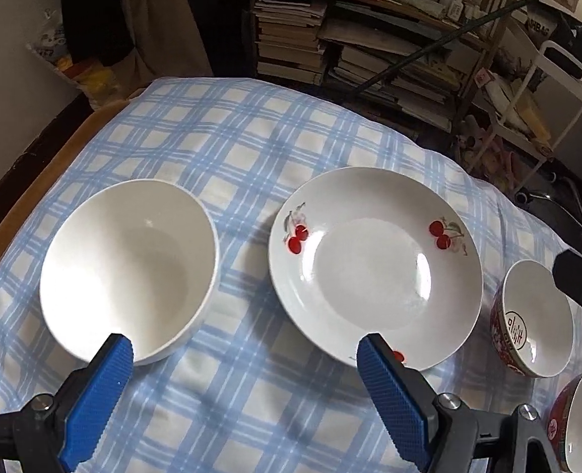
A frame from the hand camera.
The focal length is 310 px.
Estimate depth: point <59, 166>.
That's 354 mm.
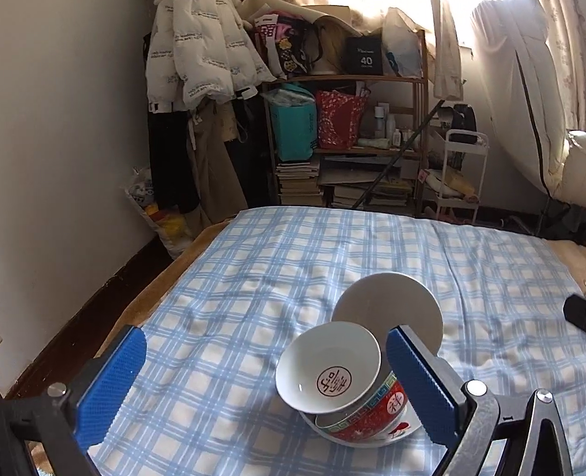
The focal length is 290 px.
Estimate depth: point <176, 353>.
That's 381 mm.
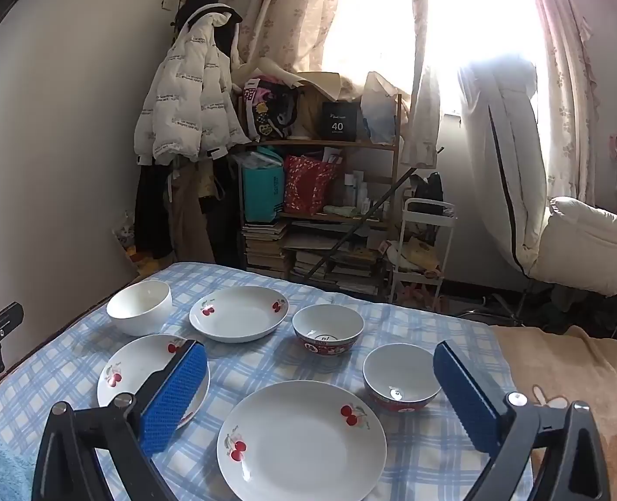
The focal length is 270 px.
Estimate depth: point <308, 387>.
That's 315 mm.
